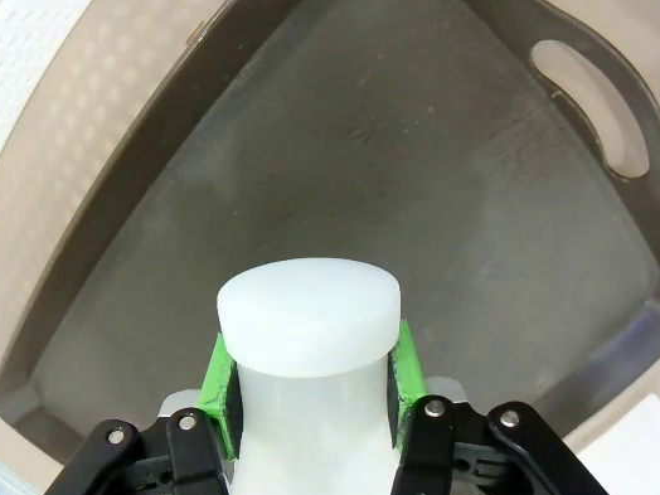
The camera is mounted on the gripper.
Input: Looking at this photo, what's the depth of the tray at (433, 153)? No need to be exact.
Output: The image puts the tray at (433, 153) at a depth of 20 cm.
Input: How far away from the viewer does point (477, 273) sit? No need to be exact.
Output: The z-distance from the camera to point (477, 273) is 22 cm.
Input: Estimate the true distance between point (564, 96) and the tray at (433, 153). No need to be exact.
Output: The tray at (433, 153) lies at a distance from point (564, 96) of about 7 cm.
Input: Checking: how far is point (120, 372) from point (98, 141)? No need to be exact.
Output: The segment joining point (120, 372) and point (98, 141) has a length of 14 cm.
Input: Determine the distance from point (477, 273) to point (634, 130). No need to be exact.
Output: distance from point (477, 273) to point (634, 130) is roughly 11 cm
